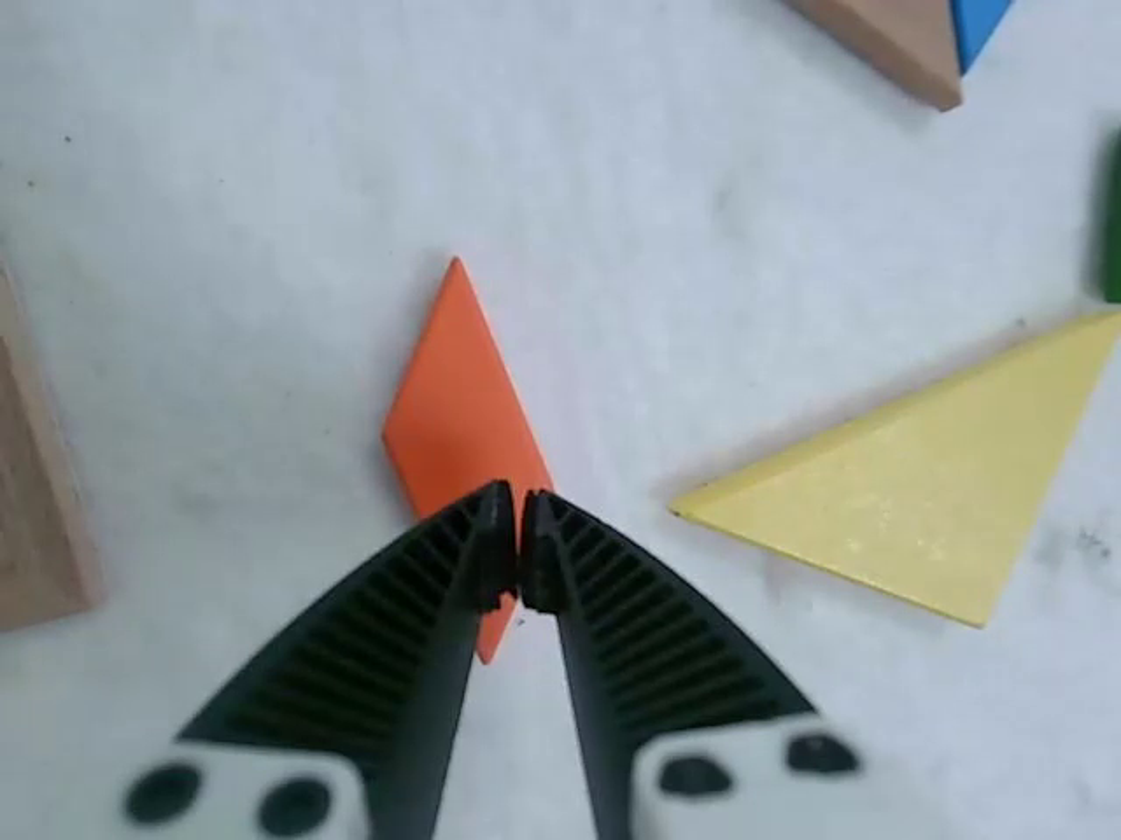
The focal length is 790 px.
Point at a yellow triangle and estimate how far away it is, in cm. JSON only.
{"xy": [929, 490], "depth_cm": 16.1}
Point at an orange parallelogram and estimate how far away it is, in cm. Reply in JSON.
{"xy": [458, 396], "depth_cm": 15.1}
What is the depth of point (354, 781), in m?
0.075
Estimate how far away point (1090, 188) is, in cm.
15.9
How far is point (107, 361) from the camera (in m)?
0.152
